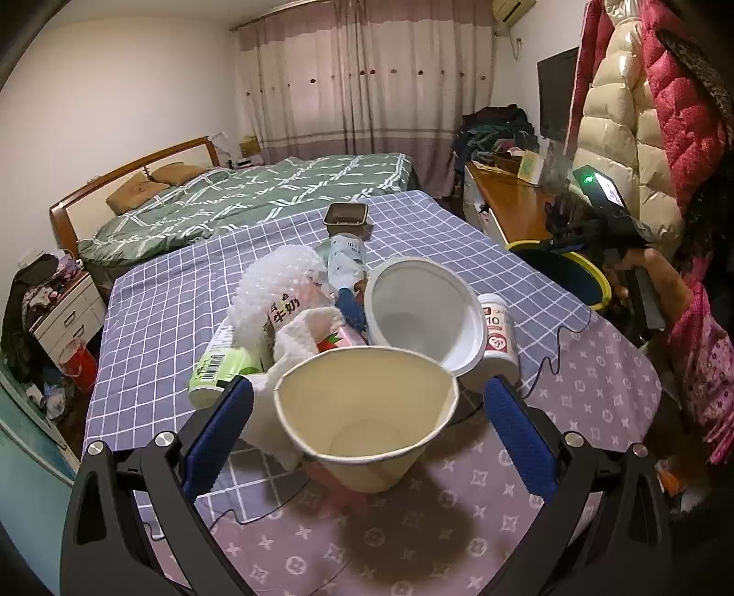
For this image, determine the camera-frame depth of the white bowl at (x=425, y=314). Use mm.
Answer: 226 millimeters.
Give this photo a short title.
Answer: Cluttered Table in a Bedroom
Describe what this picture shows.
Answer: A gripper reaches toward cups, containers and other household items piled on a cloth-covered surface, with a bed and curtains behind and a hand holding a device on the right.
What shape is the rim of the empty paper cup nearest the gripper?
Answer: The rim of the cup is round.
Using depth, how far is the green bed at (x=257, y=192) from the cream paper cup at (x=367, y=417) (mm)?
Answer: 1602 millimeters.
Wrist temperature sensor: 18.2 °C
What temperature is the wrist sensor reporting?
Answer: The wrist sensor is reporting 18.2 °C.
